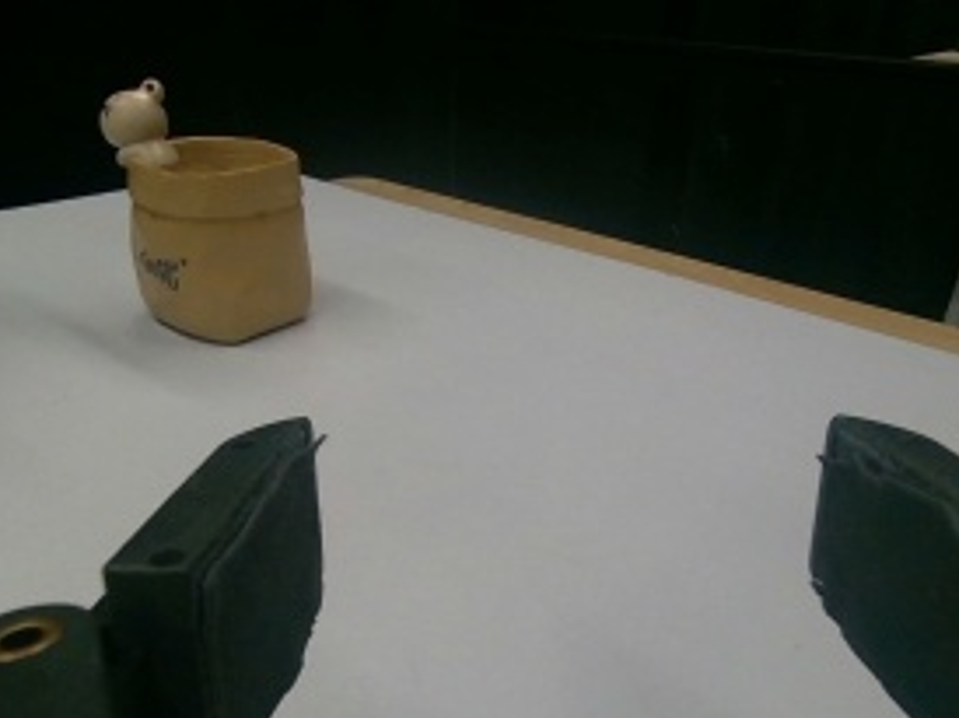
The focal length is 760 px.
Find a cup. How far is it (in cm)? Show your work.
Position in the image: (222, 246)
Edge pixels: (131, 239), (302, 222)
Apparent size = √((302 − 131)² + (239 − 222)²) = 172 px
Physical size ≈ 7.5 cm
Distance from the camera = focal length × physical size / apparent size = 760 × 7.5 / 172 = 33.1 cm
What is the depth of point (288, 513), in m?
0.085
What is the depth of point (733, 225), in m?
1.645
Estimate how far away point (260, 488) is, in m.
0.081
